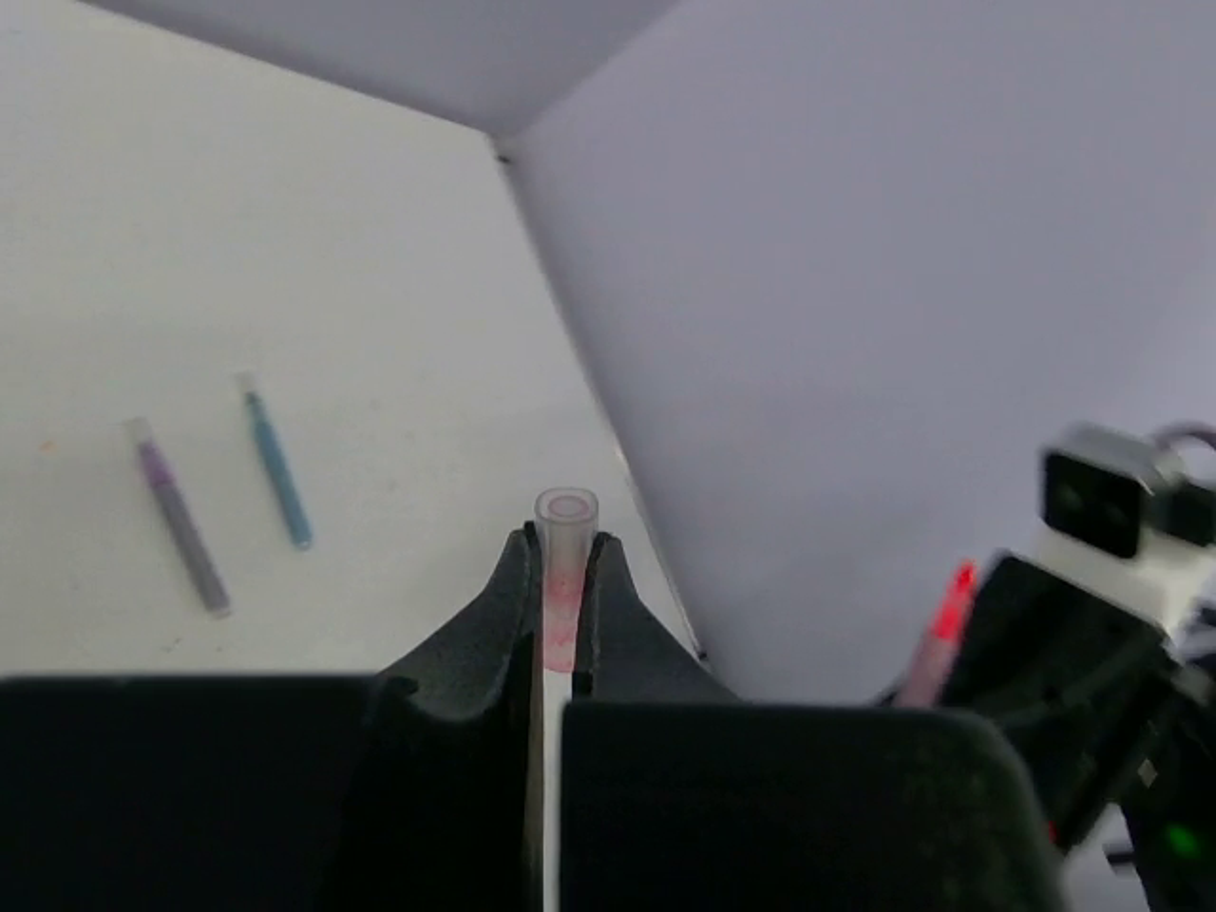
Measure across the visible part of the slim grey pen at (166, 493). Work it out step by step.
Physical size ≈ 12.1 cm
Edge pixels: (133, 420), (222, 615)
Size in pixels = √((222 − 133)² + (615 − 420)²) = 214 px
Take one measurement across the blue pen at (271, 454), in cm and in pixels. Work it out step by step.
Physical size ≈ 12.1 cm
Edge pixels: (242, 373), (305, 548)
Size in pixels = √((305 − 242)² + (548 − 373)²) = 186 px
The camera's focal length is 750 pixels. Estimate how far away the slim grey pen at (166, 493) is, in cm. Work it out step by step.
Depth = focal length × physical size ÷ size in pixels = 750 × 12.1 ÷ 214 = 42.4 cm
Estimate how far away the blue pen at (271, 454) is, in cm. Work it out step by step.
Depth = focal length × physical size ÷ size in pixels = 750 × 12.1 ÷ 186 = 48.8 cm
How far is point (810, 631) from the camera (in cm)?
78.8
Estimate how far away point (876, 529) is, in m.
0.736
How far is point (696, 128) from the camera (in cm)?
76.8
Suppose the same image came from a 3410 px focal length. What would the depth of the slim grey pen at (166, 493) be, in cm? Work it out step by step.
Depth = focal length × physical size ÷ size in pixels = 3410 × 12.1 ÷ 214 = 192.8 cm
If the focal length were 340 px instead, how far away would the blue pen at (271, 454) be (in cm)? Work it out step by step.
Depth = focal length × physical size ÷ size in pixels = 340 × 12.1 ÷ 186 = 22.1 cm
